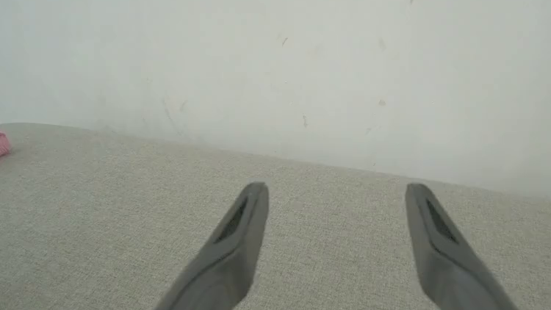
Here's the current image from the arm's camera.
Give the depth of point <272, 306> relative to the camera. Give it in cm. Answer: 26.5 cm
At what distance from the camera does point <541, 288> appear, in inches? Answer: 10.2 in
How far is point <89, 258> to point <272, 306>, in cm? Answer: 16.0 cm
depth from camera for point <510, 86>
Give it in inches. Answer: 17.5 in
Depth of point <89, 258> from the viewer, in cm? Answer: 32.3 cm
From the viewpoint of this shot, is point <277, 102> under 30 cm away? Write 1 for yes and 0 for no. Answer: 0
